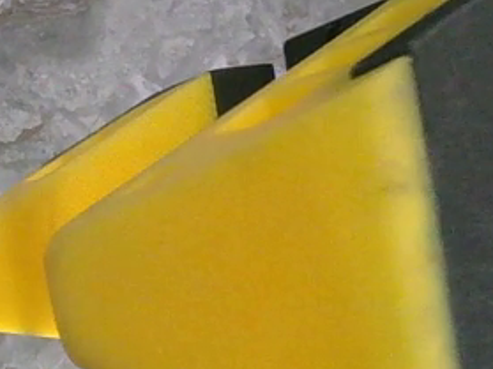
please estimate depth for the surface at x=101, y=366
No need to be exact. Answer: 3 in
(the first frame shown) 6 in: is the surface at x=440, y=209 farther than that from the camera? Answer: no
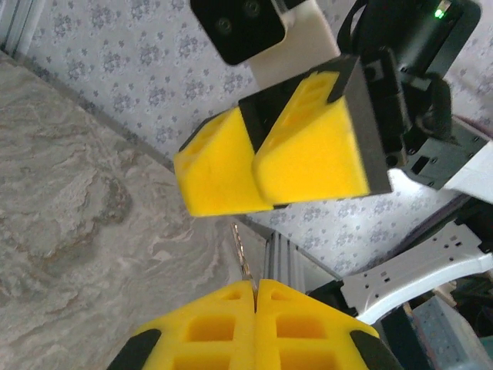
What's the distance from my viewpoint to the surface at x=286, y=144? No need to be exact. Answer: 4 in
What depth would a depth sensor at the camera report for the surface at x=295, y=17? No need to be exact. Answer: 6 in
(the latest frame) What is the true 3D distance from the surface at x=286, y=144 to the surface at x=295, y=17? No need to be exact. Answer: 4 in
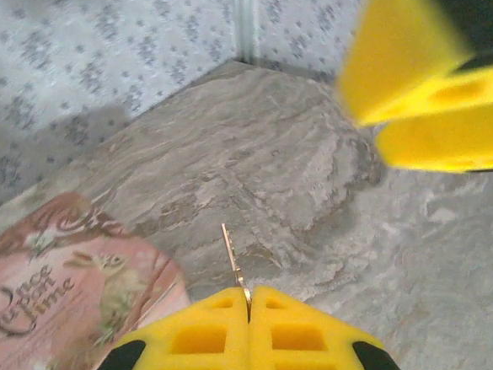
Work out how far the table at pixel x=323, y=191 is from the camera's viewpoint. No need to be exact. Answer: 17 in
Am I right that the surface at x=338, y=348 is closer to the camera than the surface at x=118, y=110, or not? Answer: yes
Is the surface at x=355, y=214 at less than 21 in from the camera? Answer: yes
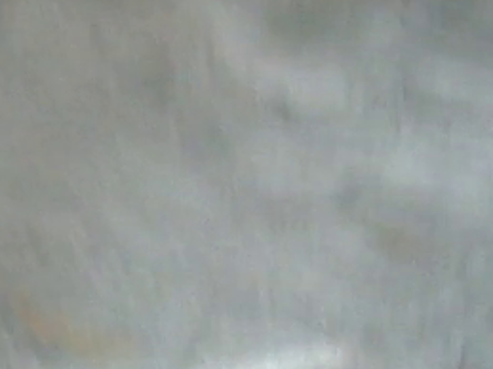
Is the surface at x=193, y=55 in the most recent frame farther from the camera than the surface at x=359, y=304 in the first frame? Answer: yes
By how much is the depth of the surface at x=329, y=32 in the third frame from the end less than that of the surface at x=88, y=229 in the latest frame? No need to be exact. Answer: 1 in
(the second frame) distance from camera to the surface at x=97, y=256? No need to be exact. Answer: 16 in
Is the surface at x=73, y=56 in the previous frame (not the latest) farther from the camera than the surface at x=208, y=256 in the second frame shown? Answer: no
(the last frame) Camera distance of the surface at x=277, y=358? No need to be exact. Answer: 9 in
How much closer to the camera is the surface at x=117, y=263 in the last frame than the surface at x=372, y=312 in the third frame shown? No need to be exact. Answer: 5 in
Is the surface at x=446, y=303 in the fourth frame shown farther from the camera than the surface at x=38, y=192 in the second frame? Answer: no
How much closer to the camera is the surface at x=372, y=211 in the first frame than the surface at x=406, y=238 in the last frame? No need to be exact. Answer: 7 in
